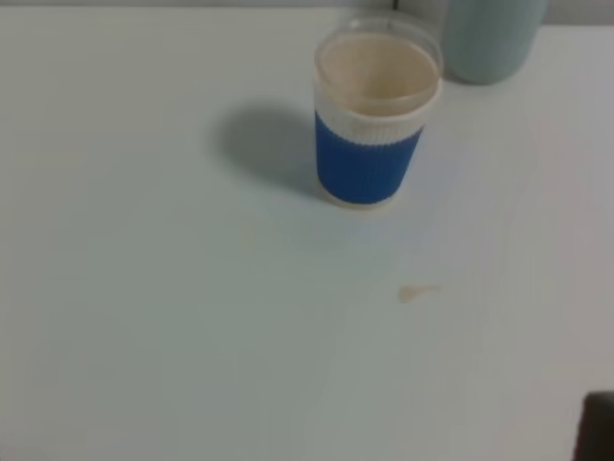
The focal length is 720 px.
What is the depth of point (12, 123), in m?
0.56
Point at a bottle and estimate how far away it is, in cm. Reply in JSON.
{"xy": [490, 34], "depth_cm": 52.7}
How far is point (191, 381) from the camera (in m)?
0.39
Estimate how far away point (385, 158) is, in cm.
44.1
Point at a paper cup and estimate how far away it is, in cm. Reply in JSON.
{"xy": [378, 85], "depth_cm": 45.0}
